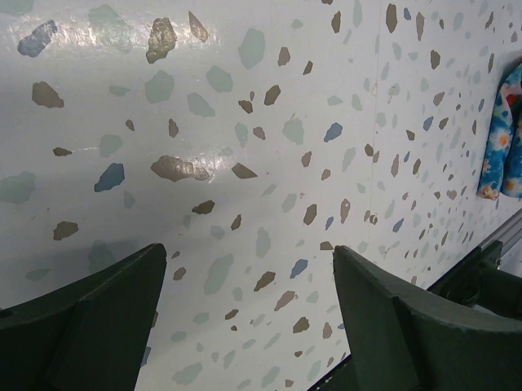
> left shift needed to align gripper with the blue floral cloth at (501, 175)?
No.
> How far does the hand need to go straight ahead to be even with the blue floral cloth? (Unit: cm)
About 21.2 cm.
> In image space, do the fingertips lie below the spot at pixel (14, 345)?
No.
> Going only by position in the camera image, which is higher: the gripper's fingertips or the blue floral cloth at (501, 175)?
The blue floral cloth at (501, 175).
